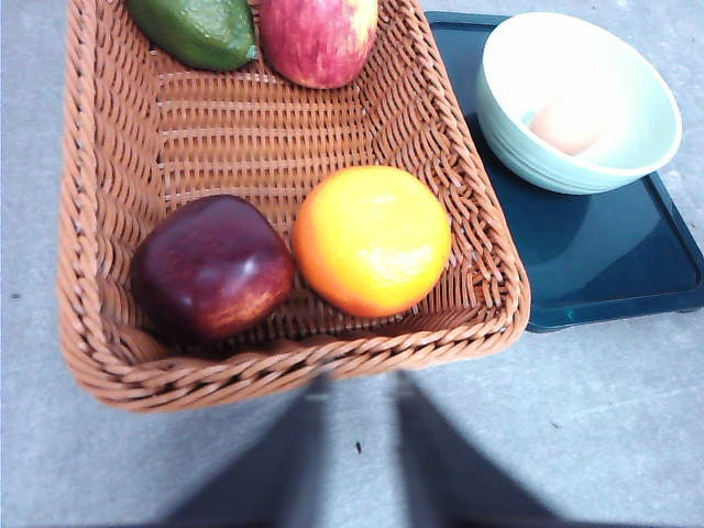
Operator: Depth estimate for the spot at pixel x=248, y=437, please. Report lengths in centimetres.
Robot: 23.6 cm.
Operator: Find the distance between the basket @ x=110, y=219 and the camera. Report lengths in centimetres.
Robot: 21.3 cm.
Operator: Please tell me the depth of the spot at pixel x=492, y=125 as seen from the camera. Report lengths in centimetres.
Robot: Maybe 31.7 cm.
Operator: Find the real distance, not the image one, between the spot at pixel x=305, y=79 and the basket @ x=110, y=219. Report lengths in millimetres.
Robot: Somewhere around 150 mm.
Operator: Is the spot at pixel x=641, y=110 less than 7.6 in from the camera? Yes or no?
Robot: no
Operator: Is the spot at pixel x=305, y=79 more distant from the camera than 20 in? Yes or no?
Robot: no
